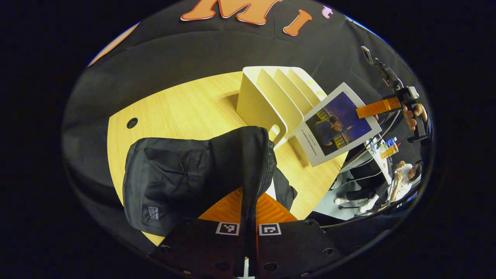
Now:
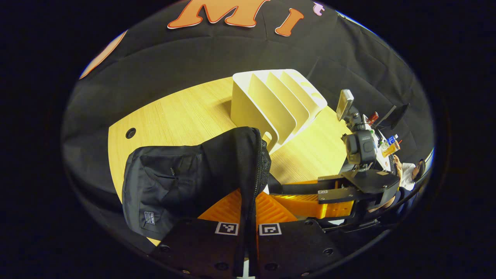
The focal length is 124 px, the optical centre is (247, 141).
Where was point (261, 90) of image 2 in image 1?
[270, 85]
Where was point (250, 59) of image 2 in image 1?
[257, 55]
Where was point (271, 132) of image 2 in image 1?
[279, 124]
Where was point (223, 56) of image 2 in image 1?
[231, 50]
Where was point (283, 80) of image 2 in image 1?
[290, 77]
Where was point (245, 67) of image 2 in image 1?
[251, 62]
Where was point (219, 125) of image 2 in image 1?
[225, 118]
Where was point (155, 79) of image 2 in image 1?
[161, 70]
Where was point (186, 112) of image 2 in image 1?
[191, 104]
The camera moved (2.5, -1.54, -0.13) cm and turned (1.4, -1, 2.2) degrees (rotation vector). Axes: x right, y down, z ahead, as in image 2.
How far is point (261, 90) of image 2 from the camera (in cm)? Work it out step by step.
Same point in image 1: (270, 85)
Lens distortion: too large to triangulate
Estimated depth ≈ 34.5 cm
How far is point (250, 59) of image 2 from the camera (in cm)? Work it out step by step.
Same point in image 1: (257, 55)
Lens distortion: too large to triangulate
Estimated depth ≈ 50.0 cm
